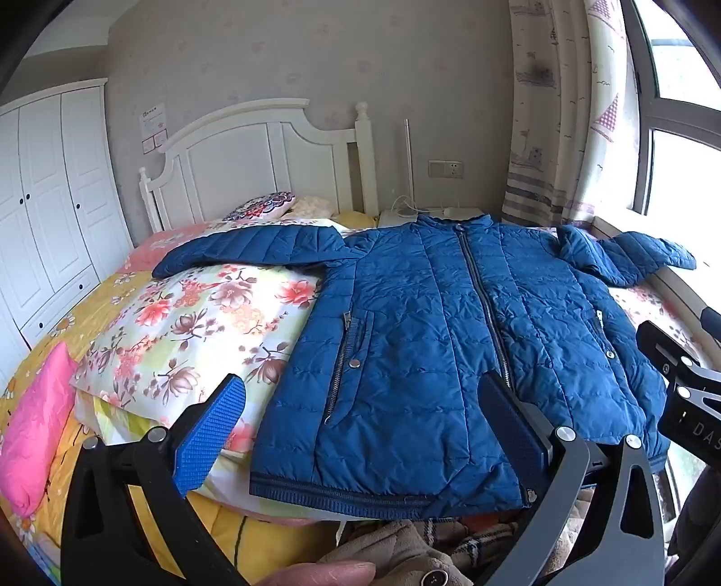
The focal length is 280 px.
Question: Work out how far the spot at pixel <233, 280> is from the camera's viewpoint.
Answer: Approximately 46.6 centimetres.

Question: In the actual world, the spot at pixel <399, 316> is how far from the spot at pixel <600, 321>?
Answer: About 32.1 centimetres.

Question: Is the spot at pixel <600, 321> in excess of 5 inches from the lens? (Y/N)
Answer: Y.

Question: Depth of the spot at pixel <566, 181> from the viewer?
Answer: Maybe 70.5 centimetres.

